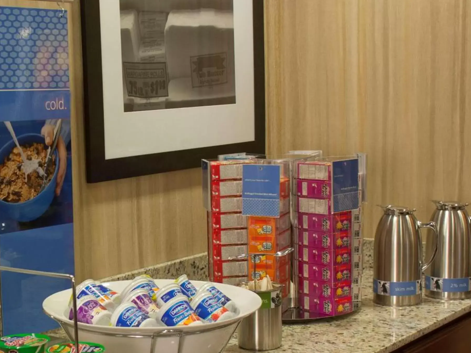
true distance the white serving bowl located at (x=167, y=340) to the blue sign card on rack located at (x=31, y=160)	1.7ft
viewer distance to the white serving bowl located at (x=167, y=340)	7.4ft
